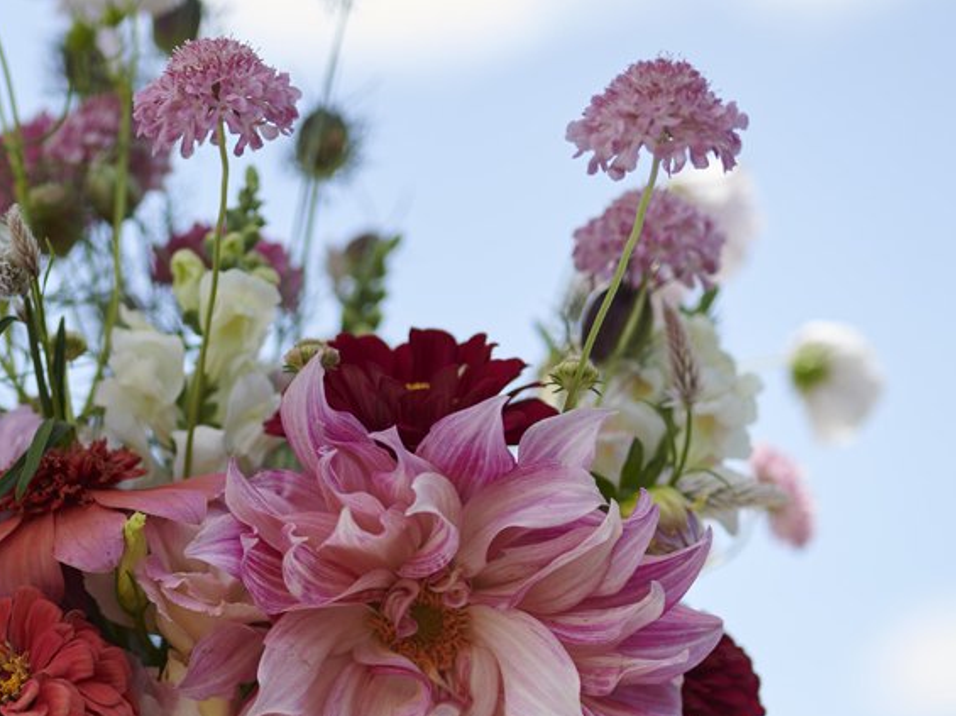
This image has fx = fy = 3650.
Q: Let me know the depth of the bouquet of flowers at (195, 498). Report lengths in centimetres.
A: ~96.4 centimetres.
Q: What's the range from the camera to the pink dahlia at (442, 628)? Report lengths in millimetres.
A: ~940 millimetres.
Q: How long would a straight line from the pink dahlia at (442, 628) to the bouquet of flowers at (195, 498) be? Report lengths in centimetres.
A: ~7.6 centimetres.
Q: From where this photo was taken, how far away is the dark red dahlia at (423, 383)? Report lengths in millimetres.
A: ~970 millimetres.
